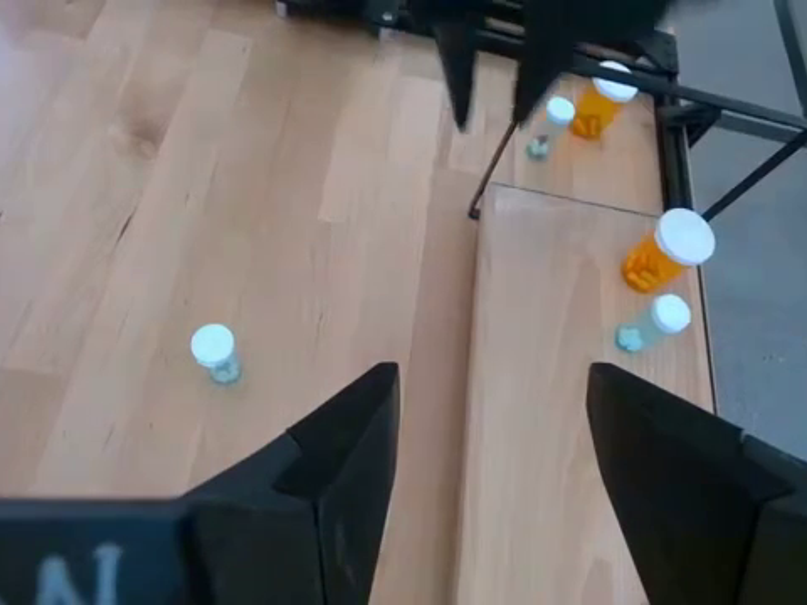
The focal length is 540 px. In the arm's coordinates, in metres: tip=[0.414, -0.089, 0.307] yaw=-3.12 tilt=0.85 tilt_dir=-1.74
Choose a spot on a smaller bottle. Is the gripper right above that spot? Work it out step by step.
Smaller bottle: at (560, 108)
Where the gripper would land: (356, 518)
Gap right in the picture ≈ 0.155 m
Gap up in the picture ≈ 0.349 m
Picture right, in the arm's axes = (cos(yaw), sin(yaw)) = (cos(-3.12), sin(-3.12)) = (-1.000, -0.022)
Picture up, in the arm's axes = (-sin(yaw), cos(yaw)) = (0.022, -1.000)
Move = gap right × picture right + gap up × picture up = 0.155 × (-1.000, -0.022) + 0.349 × (0.022, -1.000) = (-0.147, -0.352) m
Goal = tip + move = (0.414, -0.089) + (-0.147, -0.352) = (0.267, -0.441) m
Distance to move = √((-0.147)² + (-0.352)²) = 0.381 m
Lined up (within 0.02 m)? 0.381 ≥ 0.02, so no
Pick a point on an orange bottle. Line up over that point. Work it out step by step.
Orange bottle: at (676, 246)
Where the gripper would land: (356, 518)
Gap right in the picture ≈ 0.213 m
Gap up in the picture ≈ 0.183 m
Picture right, in the arm's axes = (cos(yaw), sin(yaw)) = (cos(-3.12), sin(-3.12)) = (-1.000, -0.022)
Picture up, in the arm's axes = (-sin(yaw), cos(yaw)) = (0.022, -1.000)
Move = gap right × picture right + gap up × picture up = 0.213 × (-1.000, -0.022) + 0.183 × (0.022, -1.000) = (-0.209, -0.188) m
Goal = tip + move = (0.414, -0.089) + (-0.209, -0.188) = (0.205, -0.277) m
Distance to move = √((-0.209)² + (-0.188)²) = 0.281 m
Lined up before the move (within 0.02 m)? 0.281 ≥ 0.02, so no
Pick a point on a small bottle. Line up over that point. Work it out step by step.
Small bottle: at (664, 320)
Where the gripper would land: (356, 518)
Gap right in the picture ≈ 0.195 m
Gap up in the picture ≈ 0.125 m
Picture right, in the arm's axes = (cos(yaw), sin(yaw)) = (cos(-3.12), sin(-3.12)) = (-1.000, -0.022)
Picture up, in the arm's axes = (-sin(yaw), cos(yaw)) = (0.022, -1.000)
Move = gap right × picture right + gap up × picture up = 0.195 × (-1.000, -0.022) + 0.125 × (0.022, -1.000) = (-0.192, -0.129) m
Goal = tip + move = (0.414, -0.089) + (-0.192, -0.129) = (0.222, -0.218) m
Distance to move = √((-0.192)² + (-0.129)²) = 0.231 m
Lined up before the move (within 0.02 m)? 0.231 ≥ 0.02, so no
